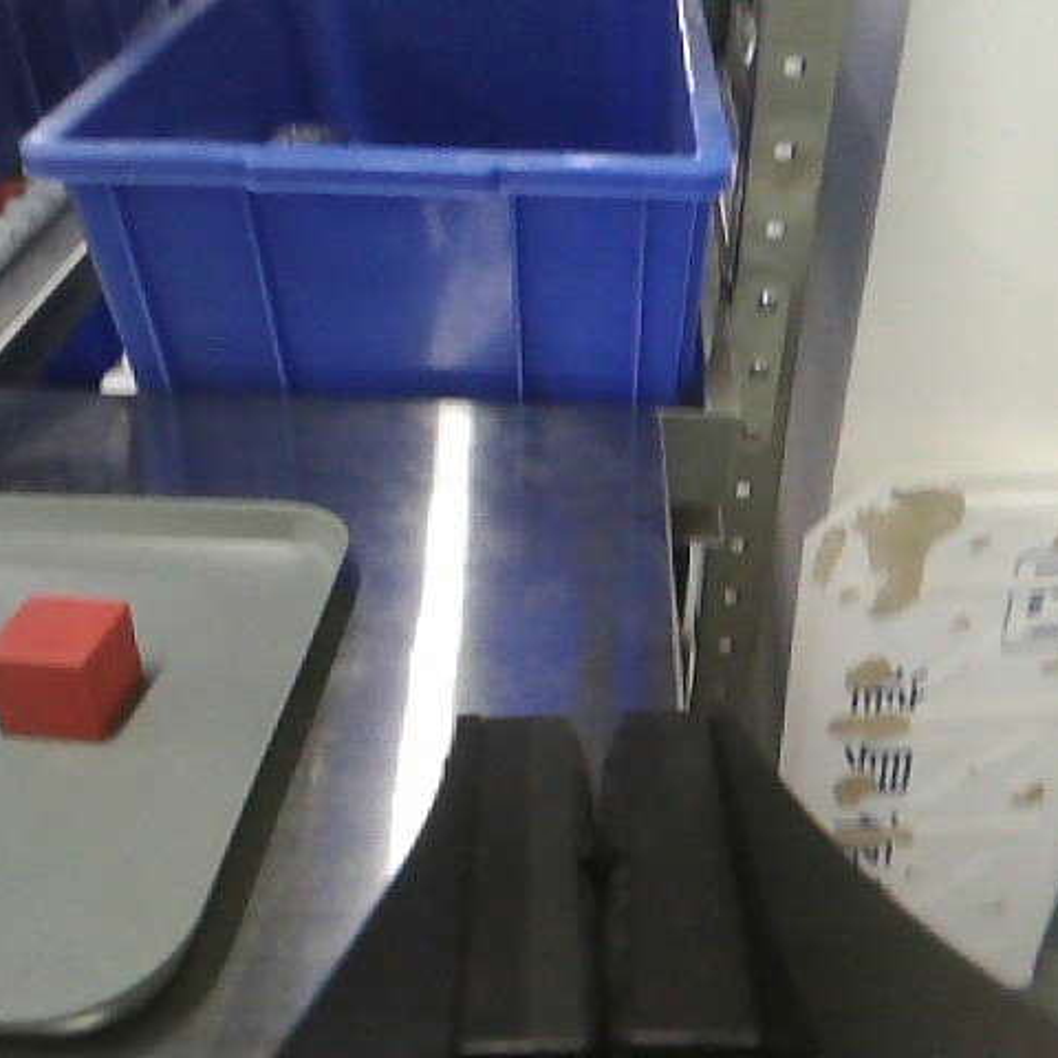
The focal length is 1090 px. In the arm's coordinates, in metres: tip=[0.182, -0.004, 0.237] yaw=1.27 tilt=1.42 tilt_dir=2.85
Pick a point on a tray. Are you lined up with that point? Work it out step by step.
Tray: pixel (54, 865)
Going straight down, the gripper lands at: (596, 765)
Gap right in the picture: about -0.163 m
Gap up in the picture: about 0.141 m, after correcting for the viewing angle (in raw pixels, the point is below the landing spot)
Picture right, in the arm's axes = (cos(yaw), sin(yaw)) = (cos(1.27), sin(1.27)) = (0.296, 0.955)
Picture up, in the arm's axes = (-sin(yaw), cos(yaw)) = (-0.955, 0.296)
Move = gap right * picture right + gap up * picture up = -0.163 * (0.296, 0.955) + 0.141 * (-0.955, 0.296) = (-0.183, -0.114) m
Goal = tip + move = (0.182, -0.004) + (-0.183, -0.114) = (-0.001, -0.118) m
Length of the move = sqrt((-0.183)^2 + (-0.114)^2) = 0.216 m
Lined up (within 0.02 m)? 0.216 >= 0.02, so no
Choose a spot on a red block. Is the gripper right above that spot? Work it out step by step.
Red block: pixel (62, 673)
Going straight down, the gripper lands at: (596, 765)
Gap right in the picture: about -0.173 m
Gap up in the picture: about 0.190 m
Picture right, in the arm's axes = (cos(yaw), sin(yaw)) = (cos(1.27), sin(1.27)) = (0.296, 0.955)
Picture up, in the arm's axes = (-sin(yaw), cos(yaw)) = (-0.955, 0.296)
Move = gap right * picture right + gap up * picture up = -0.173 * (0.296, 0.955) + 0.190 * (-0.955, 0.296) = (-0.233, -0.109) m
Goal = tip + move = (0.182, -0.004) + (-0.233, -0.109) = (-0.051, -0.113) m
Length of the move = sqrt((-0.233)^2 + (-0.109)^2) = 0.257 m
Lined up (within 0.02 m)? 0.257 >= 0.02, so no
